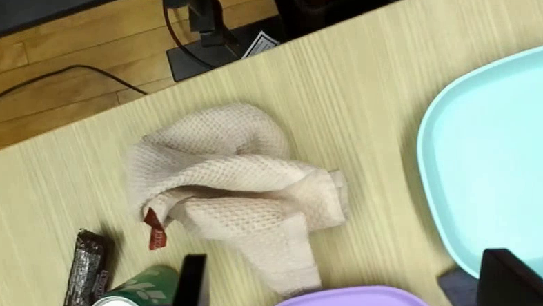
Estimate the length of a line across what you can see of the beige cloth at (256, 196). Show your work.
Physical span ≈ 19.1 cm
Opposite edges: (127, 150), (338, 226)
Apparent span = √((338 − 127)² + (226 − 150)²) = 224 px
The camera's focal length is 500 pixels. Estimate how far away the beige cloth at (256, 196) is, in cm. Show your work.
Distance = focal length × physical span ÷ apparent span = 500 × 19.1 ÷ 224 = 42.6 cm
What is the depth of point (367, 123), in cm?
44.7
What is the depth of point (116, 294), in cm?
39.2
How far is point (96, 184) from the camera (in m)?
0.490
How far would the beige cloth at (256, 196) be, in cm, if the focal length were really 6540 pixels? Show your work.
Distance = focal length × physical span ÷ apparent span = 6540 × 19.1 ÷ 224 = 557.7 cm
